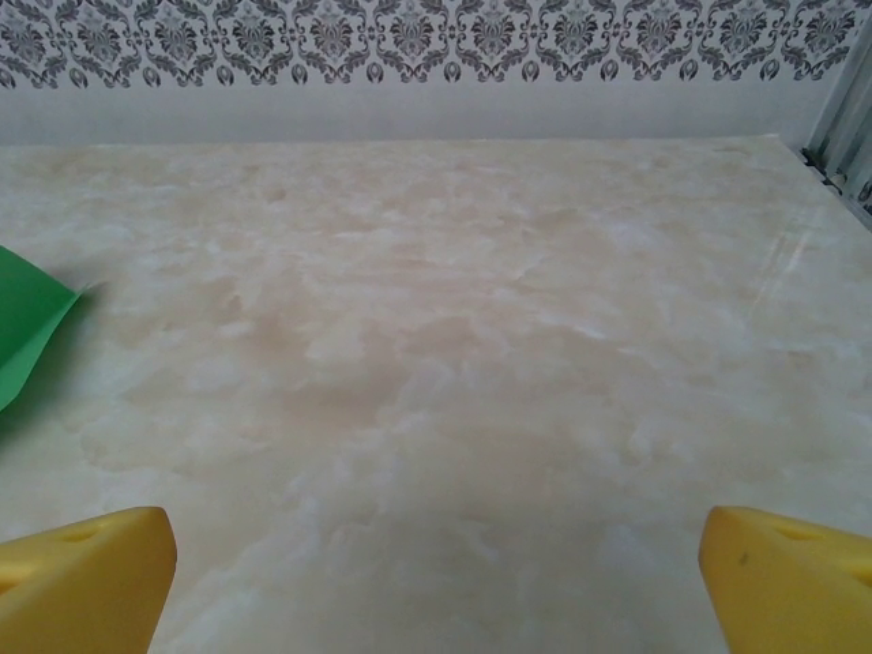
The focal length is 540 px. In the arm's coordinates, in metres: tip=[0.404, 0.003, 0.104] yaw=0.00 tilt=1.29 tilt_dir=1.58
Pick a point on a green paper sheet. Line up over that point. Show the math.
Green paper sheet: at (34, 300)
Going straight down, the gripper lands: below the picture
Offset right in the picture ≈ -0.205 m
Offset up in the picture ≈ 0.165 m
Picture right, in the arm's axes = (cos(yaw), sin(yaw)) = (cos(0.00), sin(0.00)) = (1.000, 0.000)
Picture up, in the arm's axes = (-sin(yaw), cos(yaw)) = (0.000, 1.000)
Move = offset right * picture right + offset up * picture up = -0.205 * (1.000, 0.000) + 0.165 * (0.000, 1.000) = (-0.205, 0.165) m
New position = tip + move = (0.404, 0.003) + (-0.205, 0.165) = (0.199, 0.168) m
Length of the move = sqrt((-0.205)^2 + 0.165^2) = 0.263 m
Lined up before moving (within 0.02 m)? 0.263 >= 0.02, so no
